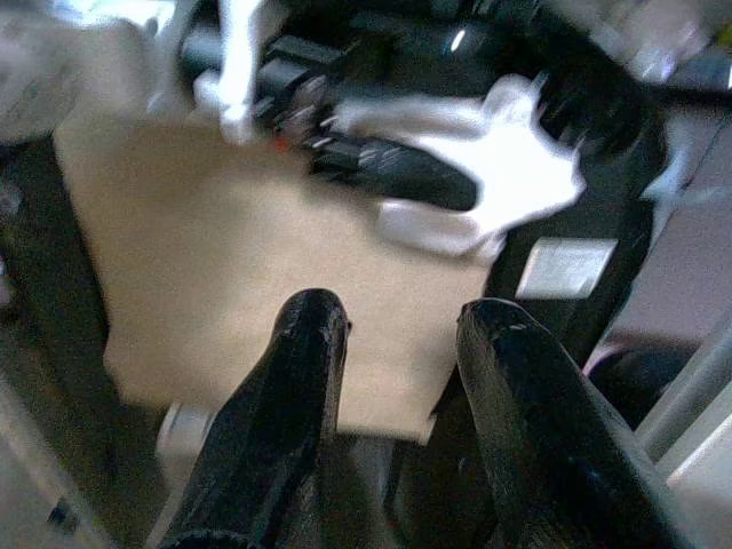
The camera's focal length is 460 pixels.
- Tell me how far into the scene the point at (546, 399) sits, measured from the camera. (Unit: millimeters)
- Estimated at 65 mm.
- How far off is the point at (224, 38) from the point at (679, 416), in millimeters?
- Somewhere around 439 mm.
- The point at (224, 38) is it farther from camera than the point at (679, 416)? Write 1 for yes and 0 for no.
- 0
- What's the depth of the point at (714, 477) in this frame, in millimeters?
- It's about 367 mm away.
- Report the depth value at the point at (706, 458). (Unit: millimeters)
- It's 372 mm away.
- Camera-to-point at (16, 421) range, in millimeters?
- It's roughly 534 mm from the lens.
